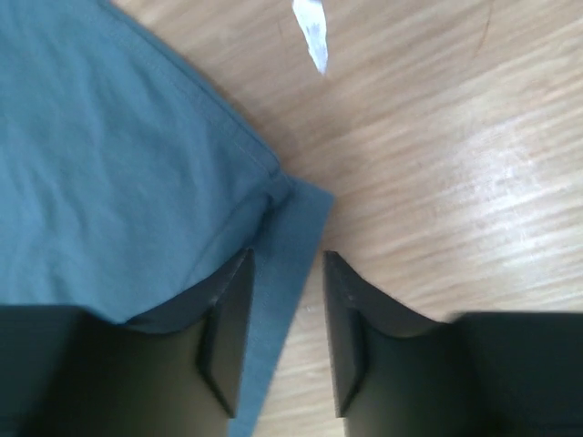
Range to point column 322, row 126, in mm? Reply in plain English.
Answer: From where the picture was taken, point column 322, row 126 is about 140 mm away.
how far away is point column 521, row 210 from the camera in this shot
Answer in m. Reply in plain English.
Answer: From where the picture was taken, point column 521, row 210 is about 0.133 m away.
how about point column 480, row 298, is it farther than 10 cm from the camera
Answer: yes
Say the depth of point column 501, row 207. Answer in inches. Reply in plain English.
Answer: From the viewpoint of this photo, point column 501, row 207 is 5.3 in away.
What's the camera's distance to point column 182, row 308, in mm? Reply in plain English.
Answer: In camera coordinates, point column 182, row 308 has a depth of 85 mm.
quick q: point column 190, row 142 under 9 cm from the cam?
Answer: no
